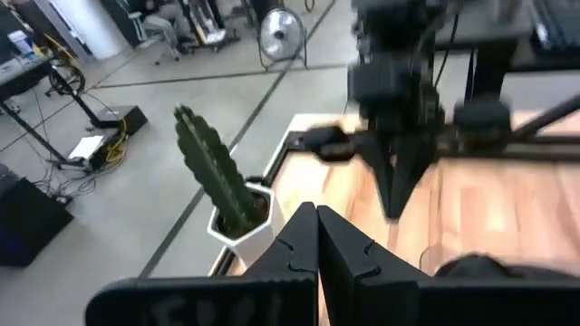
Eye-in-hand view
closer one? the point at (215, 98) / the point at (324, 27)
point at (215, 98)
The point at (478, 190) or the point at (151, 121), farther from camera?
point at (151, 121)
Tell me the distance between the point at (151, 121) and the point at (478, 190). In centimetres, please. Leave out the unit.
312
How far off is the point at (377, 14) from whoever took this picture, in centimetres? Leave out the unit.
25
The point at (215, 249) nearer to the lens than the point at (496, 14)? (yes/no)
no
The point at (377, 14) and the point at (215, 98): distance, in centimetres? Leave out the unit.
299
